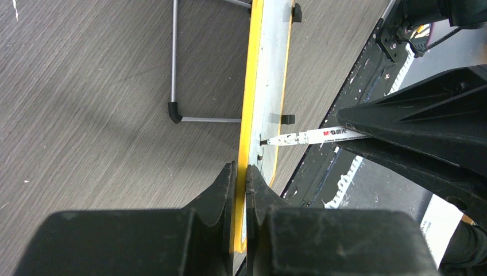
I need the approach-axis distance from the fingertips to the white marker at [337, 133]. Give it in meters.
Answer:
Around 0.028 meters
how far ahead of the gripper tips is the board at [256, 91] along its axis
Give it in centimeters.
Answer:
Around 2.3 centimeters
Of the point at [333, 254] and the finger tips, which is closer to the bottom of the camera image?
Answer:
The point at [333, 254]
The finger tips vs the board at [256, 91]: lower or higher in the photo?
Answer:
Lower
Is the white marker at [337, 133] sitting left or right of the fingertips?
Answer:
Right
